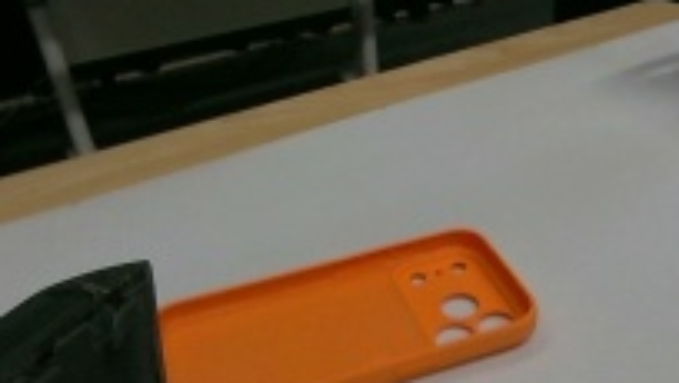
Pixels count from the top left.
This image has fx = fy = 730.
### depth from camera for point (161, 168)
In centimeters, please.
approximately 48.5 cm

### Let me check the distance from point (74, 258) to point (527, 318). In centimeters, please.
approximately 22.3 cm

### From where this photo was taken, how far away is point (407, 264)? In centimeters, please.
approximately 33.7 cm

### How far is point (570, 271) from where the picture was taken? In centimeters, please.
approximately 32.6 cm

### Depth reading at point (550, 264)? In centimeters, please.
approximately 33.2 cm

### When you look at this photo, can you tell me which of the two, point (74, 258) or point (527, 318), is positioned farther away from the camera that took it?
point (74, 258)

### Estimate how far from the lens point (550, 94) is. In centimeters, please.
approximately 49.9 cm

